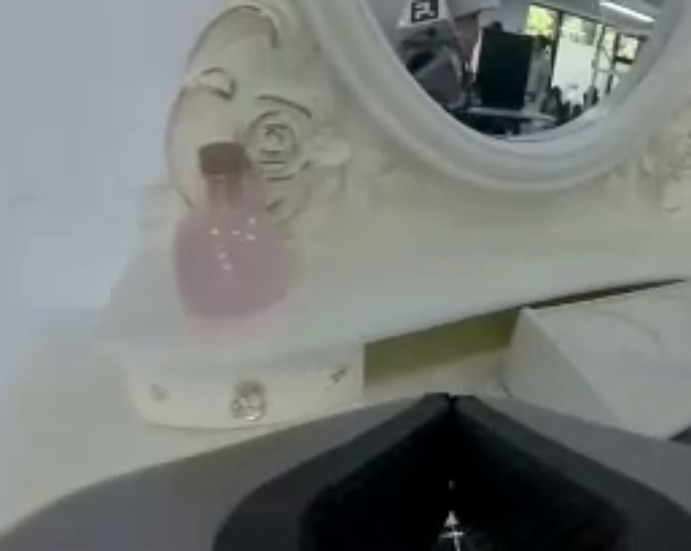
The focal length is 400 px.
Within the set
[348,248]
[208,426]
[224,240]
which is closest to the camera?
[224,240]

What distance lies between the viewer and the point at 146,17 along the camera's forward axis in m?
0.272

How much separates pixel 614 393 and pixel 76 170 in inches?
18.27

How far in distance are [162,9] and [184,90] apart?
0.067 metres

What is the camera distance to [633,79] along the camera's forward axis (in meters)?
0.372

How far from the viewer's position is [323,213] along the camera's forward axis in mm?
362

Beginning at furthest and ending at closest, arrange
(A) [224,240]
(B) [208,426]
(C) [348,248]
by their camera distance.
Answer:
1. (C) [348,248]
2. (B) [208,426]
3. (A) [224,240]

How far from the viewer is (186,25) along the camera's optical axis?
269 millimetres

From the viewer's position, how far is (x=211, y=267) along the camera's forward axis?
0.871 feet

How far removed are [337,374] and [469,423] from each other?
0.214 metres

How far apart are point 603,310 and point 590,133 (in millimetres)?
209

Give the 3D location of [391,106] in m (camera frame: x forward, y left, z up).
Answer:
(0.310, -0.034, 0.137)

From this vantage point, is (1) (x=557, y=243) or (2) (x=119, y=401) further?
(1) (x=557, y=243)

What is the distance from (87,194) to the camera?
0.351 m

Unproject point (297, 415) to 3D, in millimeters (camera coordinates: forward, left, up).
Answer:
(311, 38, -105)

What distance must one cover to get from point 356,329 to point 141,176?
232mm

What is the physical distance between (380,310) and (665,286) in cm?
30.6

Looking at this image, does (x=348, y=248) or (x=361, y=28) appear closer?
(x=361, y=28)

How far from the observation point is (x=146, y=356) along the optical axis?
0.263m

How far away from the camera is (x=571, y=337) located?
11.30 inches

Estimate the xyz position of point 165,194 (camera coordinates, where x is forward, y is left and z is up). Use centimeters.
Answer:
(33.3, 15.1, 6.3)

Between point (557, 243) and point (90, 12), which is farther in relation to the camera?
point (557, 243)

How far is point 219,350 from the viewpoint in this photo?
260mm
